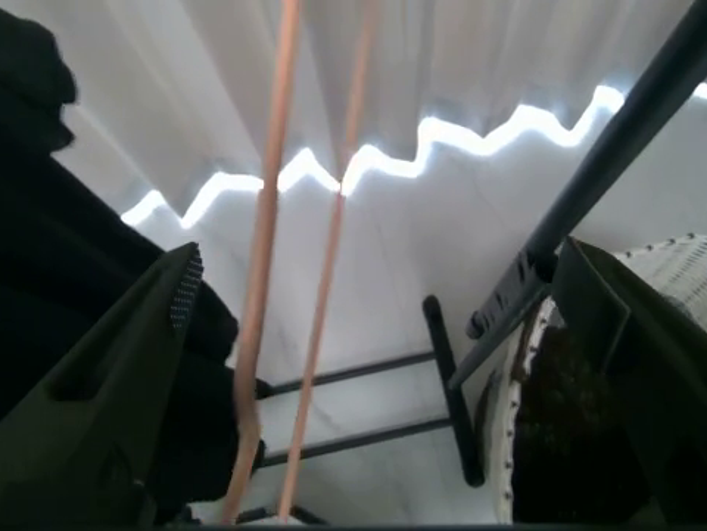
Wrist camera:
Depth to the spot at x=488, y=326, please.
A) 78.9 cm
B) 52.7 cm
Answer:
B) 52.7 cm
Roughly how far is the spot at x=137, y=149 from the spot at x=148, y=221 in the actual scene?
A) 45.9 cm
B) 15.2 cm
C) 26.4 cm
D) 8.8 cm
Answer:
C) 26.4 cm
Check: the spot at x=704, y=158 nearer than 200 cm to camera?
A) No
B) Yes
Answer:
B) Yes
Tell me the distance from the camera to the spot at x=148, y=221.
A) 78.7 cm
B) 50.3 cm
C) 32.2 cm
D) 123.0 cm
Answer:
D) 123.0 cm
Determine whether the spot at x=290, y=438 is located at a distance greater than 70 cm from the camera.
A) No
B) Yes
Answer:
B) Yes
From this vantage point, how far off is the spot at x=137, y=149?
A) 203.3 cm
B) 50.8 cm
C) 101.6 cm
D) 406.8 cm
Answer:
C) 101.6 cm
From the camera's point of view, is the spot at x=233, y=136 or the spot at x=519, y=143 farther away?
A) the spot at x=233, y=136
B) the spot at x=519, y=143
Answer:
B) the spot at x=519, y=143
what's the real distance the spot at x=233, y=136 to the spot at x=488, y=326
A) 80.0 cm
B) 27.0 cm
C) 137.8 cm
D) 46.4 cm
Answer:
A) 80.0 cm
